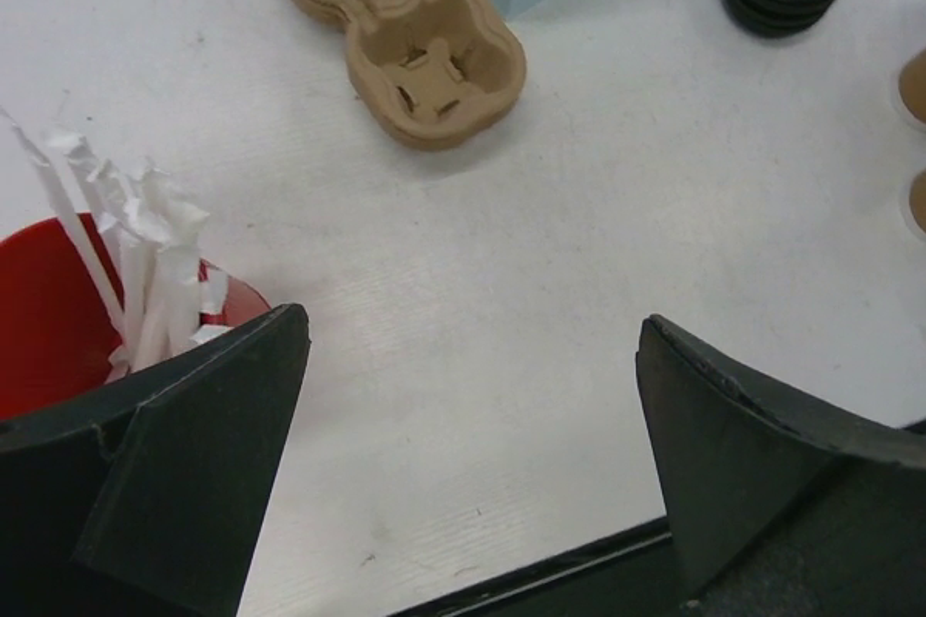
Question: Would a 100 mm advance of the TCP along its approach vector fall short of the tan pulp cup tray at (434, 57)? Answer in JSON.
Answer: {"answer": true}

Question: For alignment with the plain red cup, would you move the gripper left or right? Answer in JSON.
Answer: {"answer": "left"}

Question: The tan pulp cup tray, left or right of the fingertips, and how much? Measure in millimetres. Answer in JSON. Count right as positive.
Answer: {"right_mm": -40}

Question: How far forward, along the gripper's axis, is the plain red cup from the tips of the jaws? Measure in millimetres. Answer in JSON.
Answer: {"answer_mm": 65}

